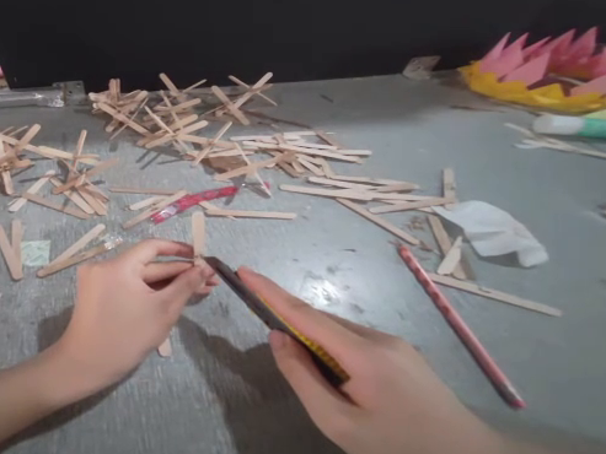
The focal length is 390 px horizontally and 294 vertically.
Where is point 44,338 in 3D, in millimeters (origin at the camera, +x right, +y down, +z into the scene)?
(-198, 127, 278)

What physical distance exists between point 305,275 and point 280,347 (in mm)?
125

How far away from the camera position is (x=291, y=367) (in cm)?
27.0

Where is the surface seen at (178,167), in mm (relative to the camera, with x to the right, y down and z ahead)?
(-140, -94, 455)

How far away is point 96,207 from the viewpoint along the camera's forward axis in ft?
1.24

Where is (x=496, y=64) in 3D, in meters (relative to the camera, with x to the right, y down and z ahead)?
(0.255, -0.316, 0.697)

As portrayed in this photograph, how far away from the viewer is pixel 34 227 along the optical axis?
0.34 m

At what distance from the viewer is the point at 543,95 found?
70.2cm

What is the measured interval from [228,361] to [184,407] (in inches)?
2.08

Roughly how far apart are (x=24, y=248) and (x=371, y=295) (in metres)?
0.32

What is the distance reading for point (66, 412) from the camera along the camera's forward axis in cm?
25.2

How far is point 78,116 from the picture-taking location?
48.4cm

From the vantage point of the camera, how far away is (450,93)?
0.71m

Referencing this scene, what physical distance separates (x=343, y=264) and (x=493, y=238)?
145 millimetres

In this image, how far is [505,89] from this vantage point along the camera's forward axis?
702 millimetres

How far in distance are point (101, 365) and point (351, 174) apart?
38.7 cm

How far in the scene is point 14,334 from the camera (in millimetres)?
268

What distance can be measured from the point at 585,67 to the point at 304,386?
0.77 m
